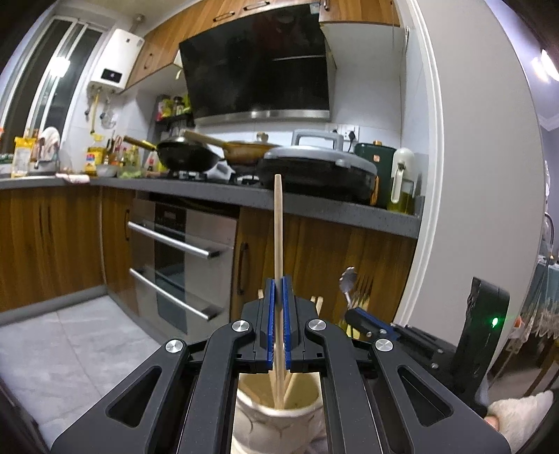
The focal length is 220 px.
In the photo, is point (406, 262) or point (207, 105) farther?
point (207, 105)

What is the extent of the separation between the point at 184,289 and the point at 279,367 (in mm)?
683

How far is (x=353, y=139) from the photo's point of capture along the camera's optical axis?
91.6cm

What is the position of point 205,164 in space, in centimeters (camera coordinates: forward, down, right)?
(104.6, -34.9, -38.8)

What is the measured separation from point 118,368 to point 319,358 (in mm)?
1058

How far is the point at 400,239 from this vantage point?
405 mm

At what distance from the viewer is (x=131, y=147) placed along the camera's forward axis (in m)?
1.233

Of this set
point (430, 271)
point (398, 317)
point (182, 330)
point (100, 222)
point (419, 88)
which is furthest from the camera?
point (100, 222)

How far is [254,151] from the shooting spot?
731mm

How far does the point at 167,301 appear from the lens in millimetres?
746

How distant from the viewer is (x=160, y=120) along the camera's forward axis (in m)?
1.258

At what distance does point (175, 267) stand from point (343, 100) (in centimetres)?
107.7

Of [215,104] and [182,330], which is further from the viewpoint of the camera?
[215,104]

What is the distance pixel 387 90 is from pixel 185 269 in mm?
1214

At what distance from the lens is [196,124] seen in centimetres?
125.2

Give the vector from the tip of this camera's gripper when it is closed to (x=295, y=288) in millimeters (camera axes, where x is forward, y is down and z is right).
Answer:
(386, 107, 38)

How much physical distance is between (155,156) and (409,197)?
5.202 ft

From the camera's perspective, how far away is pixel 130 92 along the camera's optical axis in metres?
1.167

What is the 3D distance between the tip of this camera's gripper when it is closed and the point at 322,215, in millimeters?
335

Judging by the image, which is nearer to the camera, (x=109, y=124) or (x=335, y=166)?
(x=335, y=166)

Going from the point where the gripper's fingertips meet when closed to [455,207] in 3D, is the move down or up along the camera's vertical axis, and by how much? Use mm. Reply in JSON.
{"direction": "up", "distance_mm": 72}

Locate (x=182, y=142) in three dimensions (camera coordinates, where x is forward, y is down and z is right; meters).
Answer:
(0.910, -0.429, -0.472)

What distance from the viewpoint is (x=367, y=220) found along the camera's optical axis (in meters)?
0.410

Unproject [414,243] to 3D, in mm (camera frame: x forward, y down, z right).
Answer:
(391, 26, 286)

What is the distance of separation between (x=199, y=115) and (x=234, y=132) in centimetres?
29.4

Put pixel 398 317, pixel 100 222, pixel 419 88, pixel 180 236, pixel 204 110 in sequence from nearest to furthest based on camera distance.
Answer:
1. pixel 398 317
2. pixel 419 88
3. pixel 180 236
4. pixel 100 222
5. pixel 204 110

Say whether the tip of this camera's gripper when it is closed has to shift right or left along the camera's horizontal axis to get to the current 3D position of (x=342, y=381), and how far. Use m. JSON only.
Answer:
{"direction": "right", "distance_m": 0.019}
